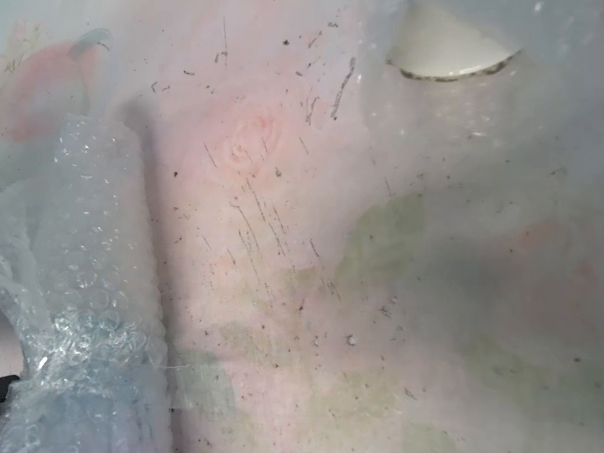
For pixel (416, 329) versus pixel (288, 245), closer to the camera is pixel (416, 329).
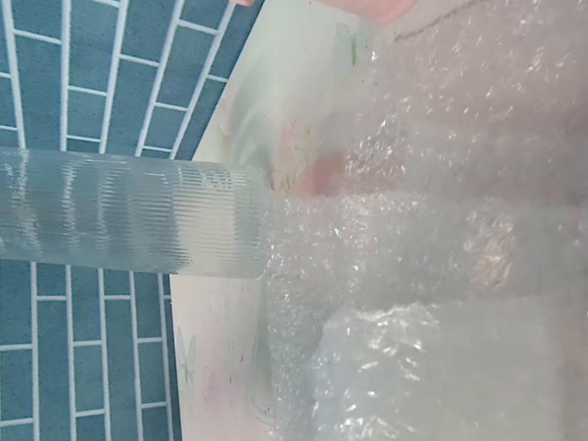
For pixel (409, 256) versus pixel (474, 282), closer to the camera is pixel (474, 282).
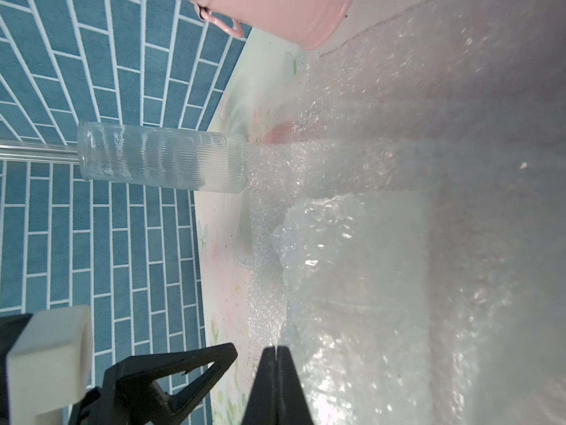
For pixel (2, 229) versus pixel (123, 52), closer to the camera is pixel (123, 52).
